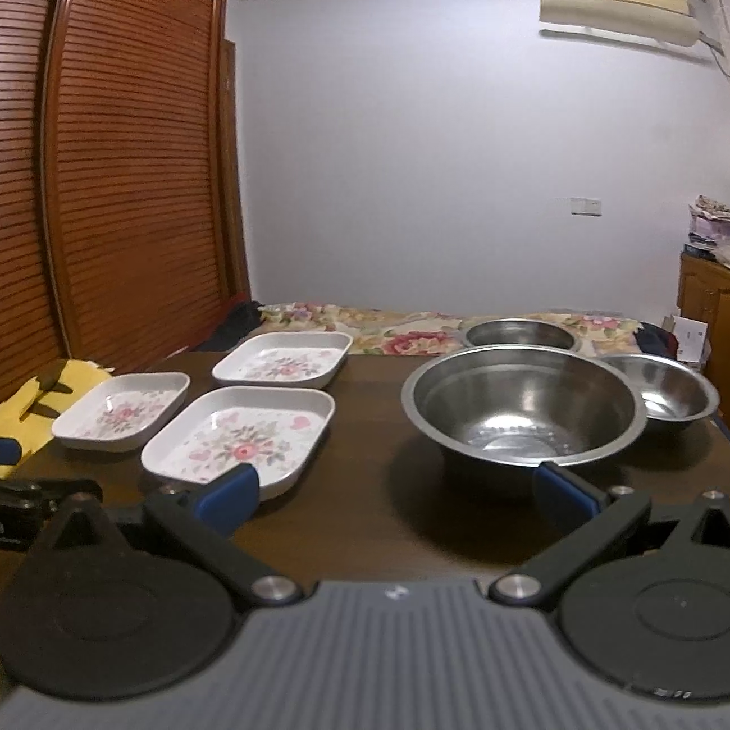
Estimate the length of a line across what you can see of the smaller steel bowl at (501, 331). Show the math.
Real span: about 12.7 cm
Opposite edges: (463, 331), (575, 336)
Apparent span = sqrt((575 - 463)^2 + (336 - 331)^2) = 112 px
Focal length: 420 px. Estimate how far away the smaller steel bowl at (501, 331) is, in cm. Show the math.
Distance = focal length * real span / apparent span = 420 * 12.7 / 112 = 47.6 cm
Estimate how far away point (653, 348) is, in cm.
120.0
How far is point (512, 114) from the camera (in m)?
1.863
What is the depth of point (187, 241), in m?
1.192
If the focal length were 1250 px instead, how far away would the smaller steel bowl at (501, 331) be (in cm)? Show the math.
Distance = focal length * real span / apparent span = 1250 * 12.7 / 112 = 141.7 cm
